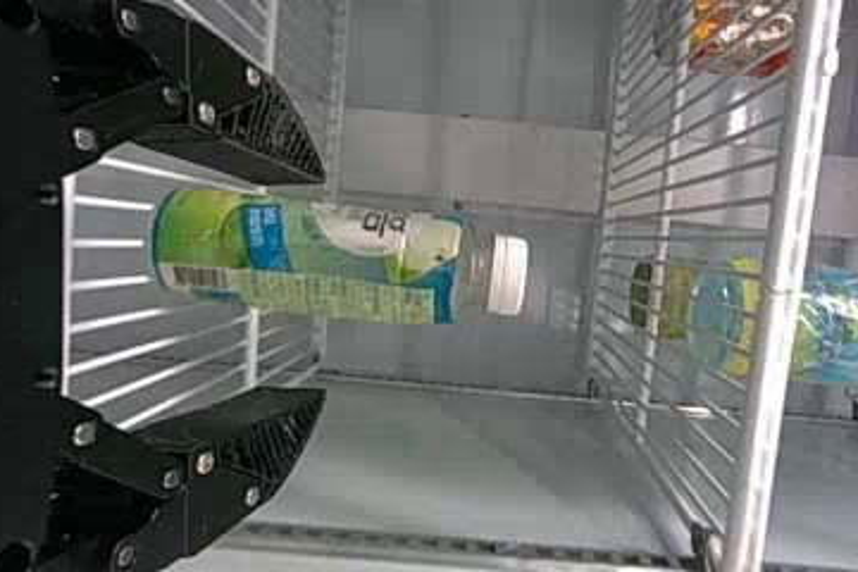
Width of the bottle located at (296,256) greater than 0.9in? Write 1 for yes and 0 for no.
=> 1
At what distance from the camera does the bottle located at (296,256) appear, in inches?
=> 9.6in
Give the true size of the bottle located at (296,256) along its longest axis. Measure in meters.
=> 0.180m
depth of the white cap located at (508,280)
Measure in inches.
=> 10.1in
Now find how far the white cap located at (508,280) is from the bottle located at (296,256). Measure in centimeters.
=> 10.2cm
